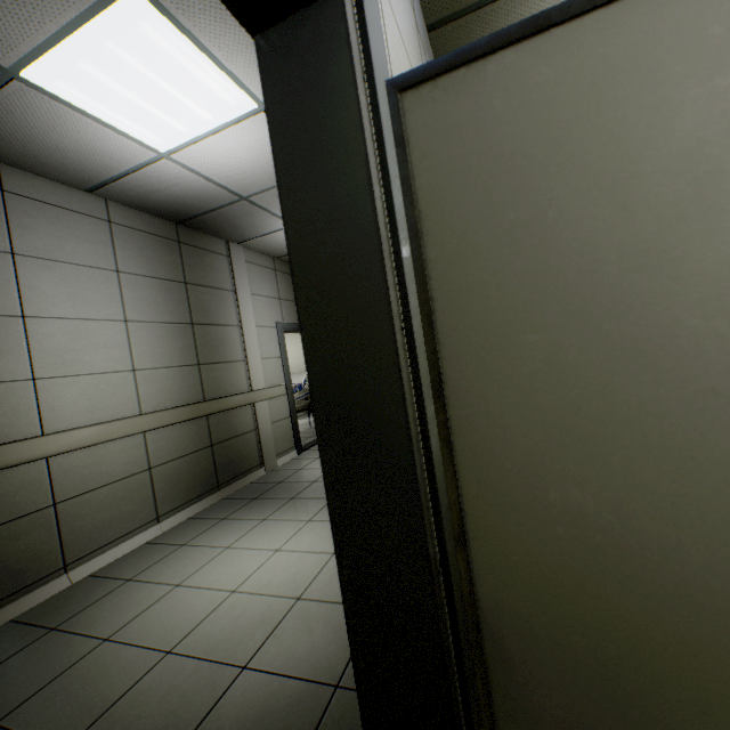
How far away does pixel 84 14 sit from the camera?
5.99 feet

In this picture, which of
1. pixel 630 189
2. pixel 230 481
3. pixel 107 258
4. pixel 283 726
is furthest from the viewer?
pixel 230 481

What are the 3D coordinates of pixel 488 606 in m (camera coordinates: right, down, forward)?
(0.27, 0.53, 0.80)

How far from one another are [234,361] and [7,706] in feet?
11.7

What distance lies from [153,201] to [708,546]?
4564 mm

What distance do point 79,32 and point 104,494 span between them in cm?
322

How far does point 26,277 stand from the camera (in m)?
2.86

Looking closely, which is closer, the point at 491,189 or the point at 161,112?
the point at 491,189

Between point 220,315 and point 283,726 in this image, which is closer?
point 283,726

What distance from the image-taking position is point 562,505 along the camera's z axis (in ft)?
2.40

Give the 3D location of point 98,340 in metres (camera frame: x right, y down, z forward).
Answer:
(-2.41, -0.22, 3.30)

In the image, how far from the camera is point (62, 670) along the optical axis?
1.94 metres

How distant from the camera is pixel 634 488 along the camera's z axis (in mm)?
685

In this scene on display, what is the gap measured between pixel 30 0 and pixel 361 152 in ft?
7.53

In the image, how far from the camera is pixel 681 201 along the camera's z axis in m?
0.63

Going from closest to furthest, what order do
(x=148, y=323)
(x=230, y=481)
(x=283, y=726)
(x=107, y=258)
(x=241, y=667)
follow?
(x=283, y=726) < (x=241, y=667) < (x=107, y=258) < (x=148, y=323) < (x=230, y=481)

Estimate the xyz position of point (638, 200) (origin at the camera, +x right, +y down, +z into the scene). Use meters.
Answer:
(0.49, -0.29, 0.65)

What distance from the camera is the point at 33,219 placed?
2955 mm

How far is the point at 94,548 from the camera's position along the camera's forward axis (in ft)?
9.96

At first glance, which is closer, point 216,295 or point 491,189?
point 491,189

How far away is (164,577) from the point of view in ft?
8.94

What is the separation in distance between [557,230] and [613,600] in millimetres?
725

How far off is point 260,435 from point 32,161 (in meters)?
3.63
